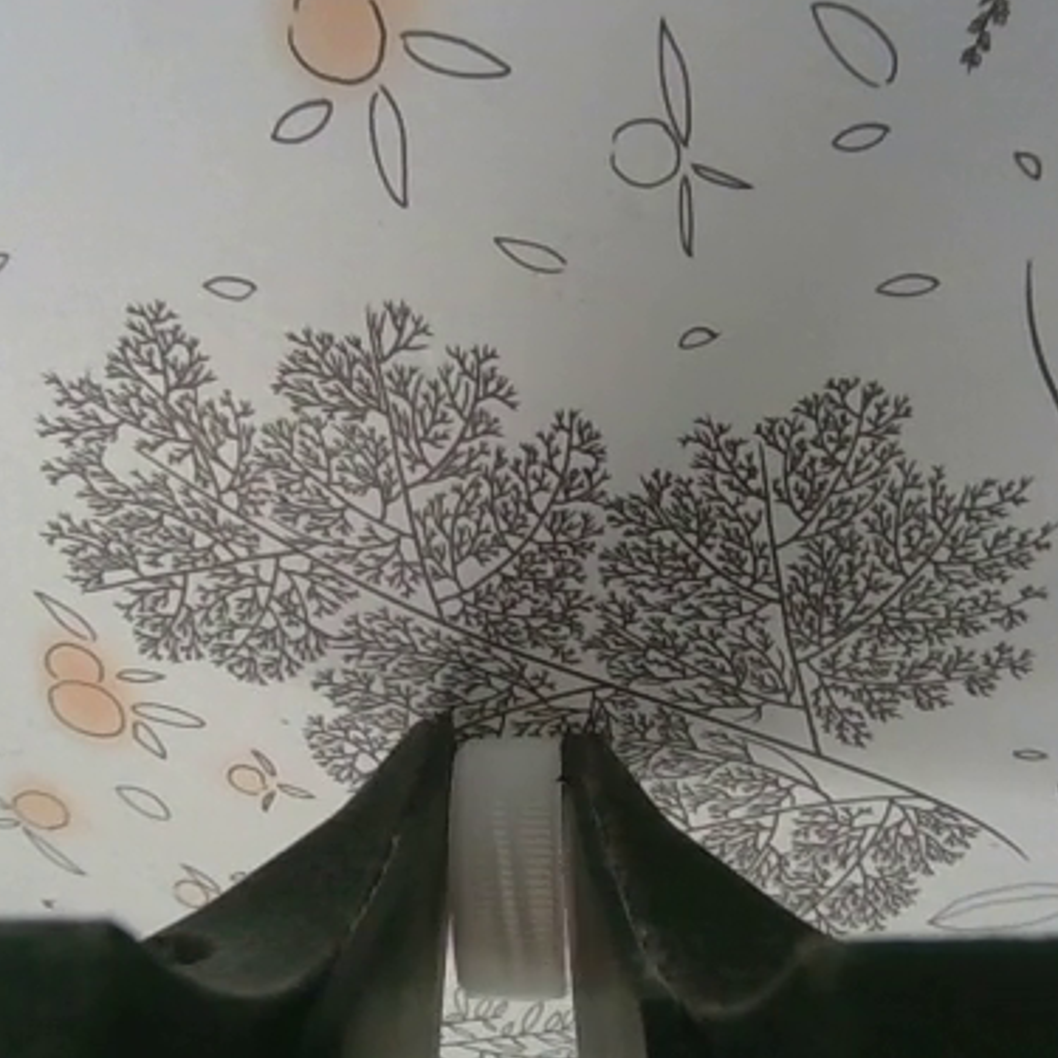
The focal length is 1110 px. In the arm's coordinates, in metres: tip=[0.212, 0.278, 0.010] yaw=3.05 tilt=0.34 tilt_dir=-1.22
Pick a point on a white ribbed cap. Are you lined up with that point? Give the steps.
White ribbed cap: pixel (509, 873)
Where the gripper would land: (506, 753)
Gap right in the image ≈ 0.003 m
Gap up in the image ≈ -0.005 m
Image right, in the arm's axes = (cos(yaw), sin(yaw)) = (cos(3.05), sin(3.05)) = (-0.996, 0.091)
Image up, in the arm's axes = (-sin(yaw), cos(yaw)) = (-0.091, -0.996)
Move = gap right × image right + gap up × image up = 0.003 × (-0.996, 0.091) + (-0.005) × (-0.091, -0.996) = (-0.003, 0.005) m
New position = tip + move = (0.212, 0.278) + (-0.003, 0.005) = (0.209, 0.283) m
Distance to move = √((-0.003)² + 0.005²) = 0.006 m
Lined up (within 0.02 m)? 0.006 < 0.02, so yes
